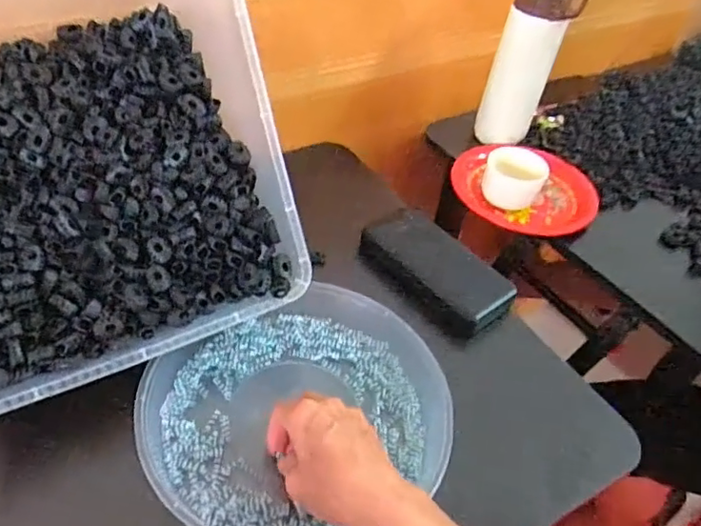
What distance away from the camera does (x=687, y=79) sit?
2.902 feet

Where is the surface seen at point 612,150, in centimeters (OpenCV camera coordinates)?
(33.4, -14.4, 76.0)

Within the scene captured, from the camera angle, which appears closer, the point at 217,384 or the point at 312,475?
the point at 312,475

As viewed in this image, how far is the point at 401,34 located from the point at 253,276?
42.7cm

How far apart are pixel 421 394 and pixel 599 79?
0.732 meters

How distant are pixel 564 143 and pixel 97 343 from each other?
623 mm

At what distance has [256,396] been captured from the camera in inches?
18.55

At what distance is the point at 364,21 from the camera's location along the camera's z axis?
0.707 meters

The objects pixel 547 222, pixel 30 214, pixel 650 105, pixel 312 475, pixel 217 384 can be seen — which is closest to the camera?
pixel 312 475

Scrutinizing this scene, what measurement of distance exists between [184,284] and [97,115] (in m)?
0.161

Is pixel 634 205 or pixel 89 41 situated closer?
pixel 89 41

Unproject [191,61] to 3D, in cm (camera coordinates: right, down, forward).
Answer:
(-13.7, -17.3, 48.5)

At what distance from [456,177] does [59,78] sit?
1.497ft

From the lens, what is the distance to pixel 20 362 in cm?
38.9

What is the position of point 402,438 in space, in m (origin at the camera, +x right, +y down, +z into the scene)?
(0.040, 0.139, 0.457)

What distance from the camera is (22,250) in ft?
1.344

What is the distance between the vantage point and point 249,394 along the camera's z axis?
0.471 metres

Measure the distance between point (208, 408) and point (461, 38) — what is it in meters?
0.560

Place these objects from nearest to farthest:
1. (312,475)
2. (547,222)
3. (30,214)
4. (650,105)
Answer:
(312,475) → (30,214) → (547,222) → (650,105)

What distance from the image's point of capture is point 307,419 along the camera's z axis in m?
0.377

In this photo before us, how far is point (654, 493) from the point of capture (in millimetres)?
965

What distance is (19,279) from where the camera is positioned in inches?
15.75

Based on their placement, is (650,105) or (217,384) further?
(650,105)
